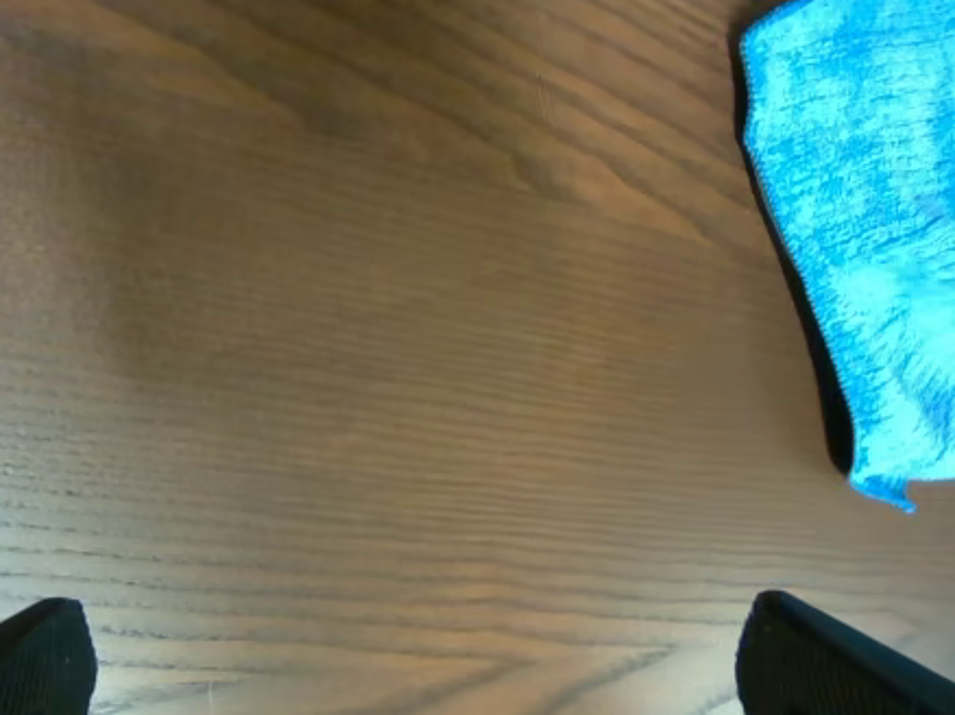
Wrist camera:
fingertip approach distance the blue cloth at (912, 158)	27.8 cm
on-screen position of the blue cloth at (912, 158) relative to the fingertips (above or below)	Above
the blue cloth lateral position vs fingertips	Right: 24.4 cm
